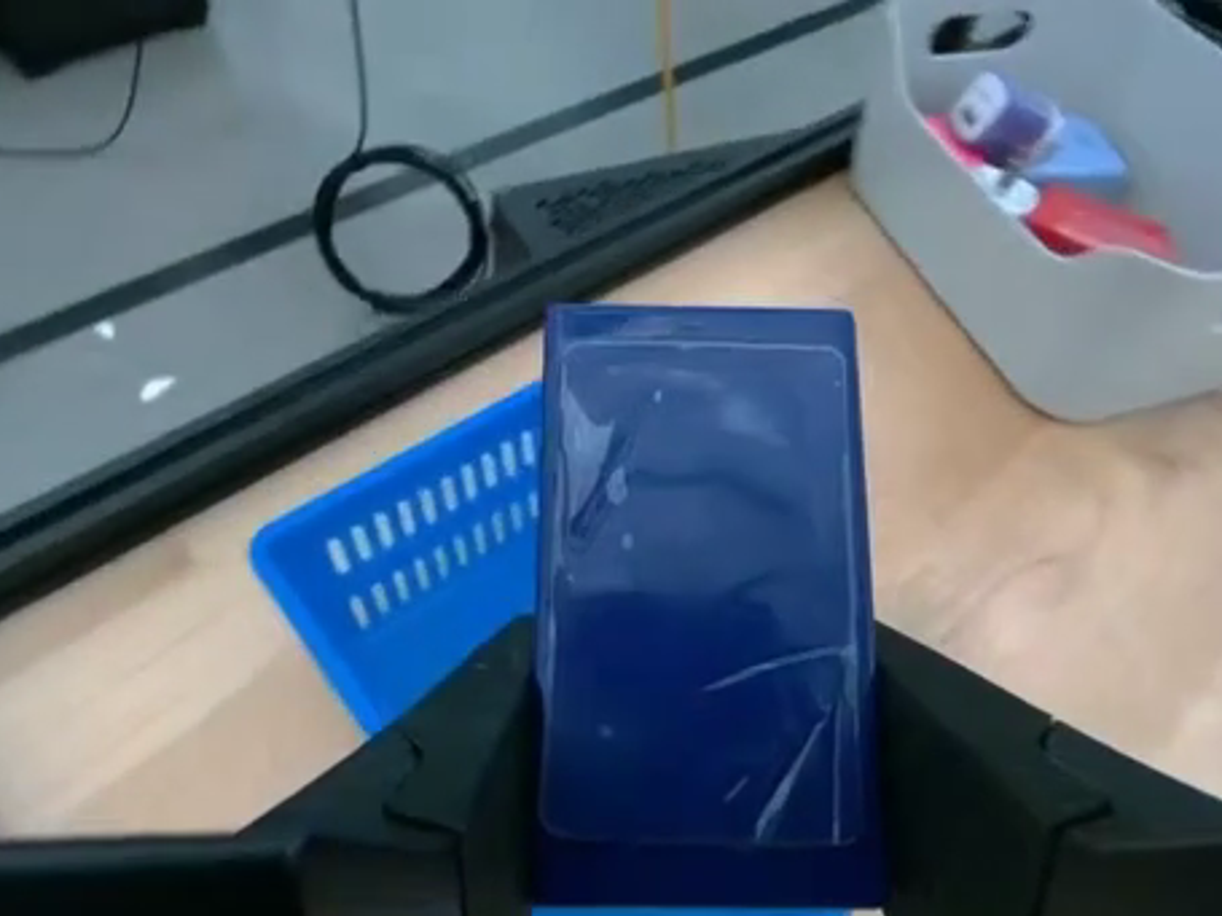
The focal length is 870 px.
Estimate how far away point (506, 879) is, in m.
0.07
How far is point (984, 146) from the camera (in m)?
0.38
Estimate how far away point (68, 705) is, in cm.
24.6
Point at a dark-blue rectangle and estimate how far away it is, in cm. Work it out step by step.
Position in the image: (707, 667)
Endpoints: (710, 310), (710, 903)
Apparent size = 903 - 310 = 593 px
Real size ≈ 6.1 cm
Distance = focal length · real size / apparent size = 870 · 6.1 / 593 = 8.9 cm
